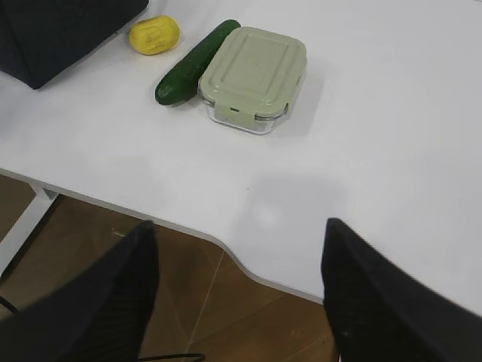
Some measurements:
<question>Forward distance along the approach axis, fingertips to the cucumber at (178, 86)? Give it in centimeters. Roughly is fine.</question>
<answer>Estimated 34 centimeters.</answer>
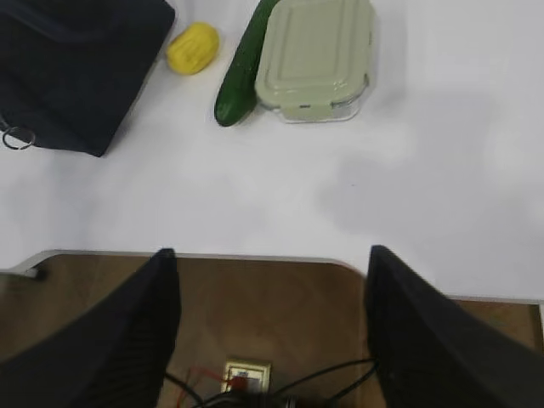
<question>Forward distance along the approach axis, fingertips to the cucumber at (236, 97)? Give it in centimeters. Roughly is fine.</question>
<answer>Estimated 32 centimeters.</answer>
